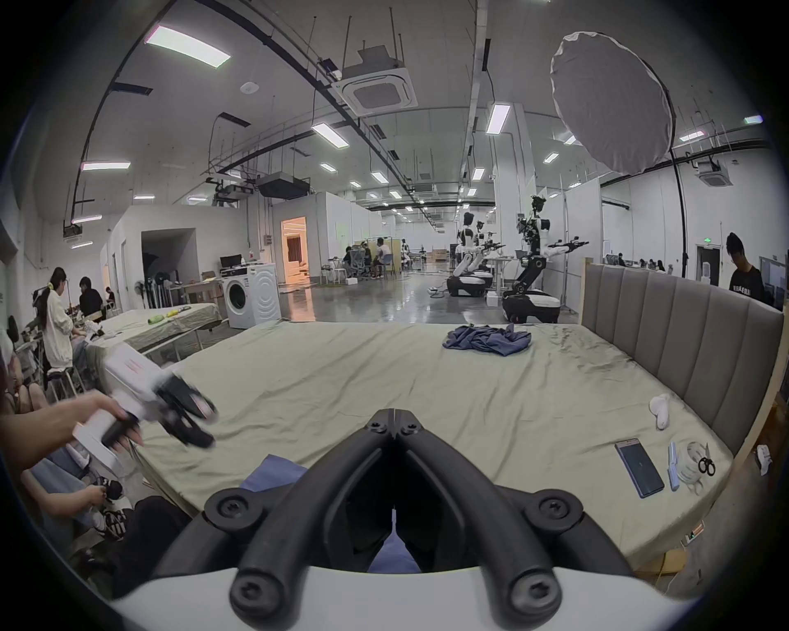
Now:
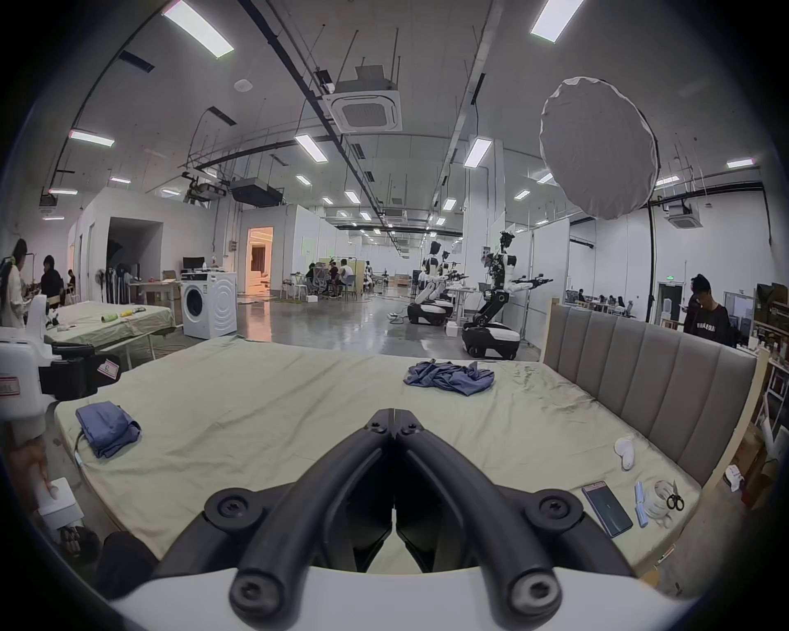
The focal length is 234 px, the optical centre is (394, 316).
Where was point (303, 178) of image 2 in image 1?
[327, 165]
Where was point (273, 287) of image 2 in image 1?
[312, 274]
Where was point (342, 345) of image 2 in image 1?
[385, 321]
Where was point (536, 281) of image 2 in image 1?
[572, 244]
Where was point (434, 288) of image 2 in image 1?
[472, 259]
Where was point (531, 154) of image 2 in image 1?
[552, 114]
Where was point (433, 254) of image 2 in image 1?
[467, 225]
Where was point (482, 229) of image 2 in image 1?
[514, 196]
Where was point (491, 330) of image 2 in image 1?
[530, 297]
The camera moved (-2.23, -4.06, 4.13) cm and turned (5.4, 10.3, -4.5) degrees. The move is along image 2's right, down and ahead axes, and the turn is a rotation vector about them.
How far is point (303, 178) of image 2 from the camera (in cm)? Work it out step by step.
Same point in image 1: (327, 165)
Lens distortion: too large to triangulate
Depth by eye ≈ 749.7 cm
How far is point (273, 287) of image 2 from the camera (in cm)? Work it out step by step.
Same point in image 1: (312, 274)
Lens distortion: too large to triangulate
Depth by eye ≈ 707.3 cm
